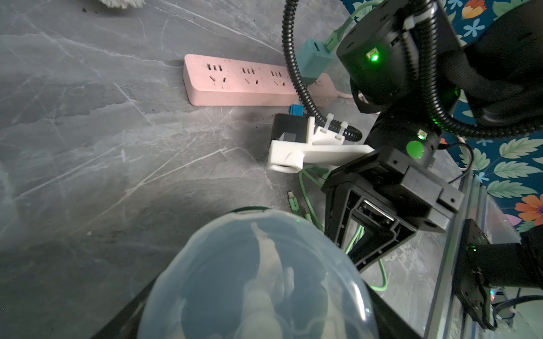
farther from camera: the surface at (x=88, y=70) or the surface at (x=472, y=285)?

The surface at (x=472, y=285)

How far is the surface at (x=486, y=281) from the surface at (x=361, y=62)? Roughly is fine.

0.42 m

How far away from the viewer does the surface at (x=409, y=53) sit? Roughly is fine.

0.14 m

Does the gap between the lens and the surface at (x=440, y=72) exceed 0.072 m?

Yes

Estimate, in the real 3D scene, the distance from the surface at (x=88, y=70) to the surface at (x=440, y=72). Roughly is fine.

0.30 m

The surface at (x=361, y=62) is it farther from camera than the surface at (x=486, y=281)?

No

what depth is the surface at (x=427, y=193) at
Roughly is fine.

0.13 m

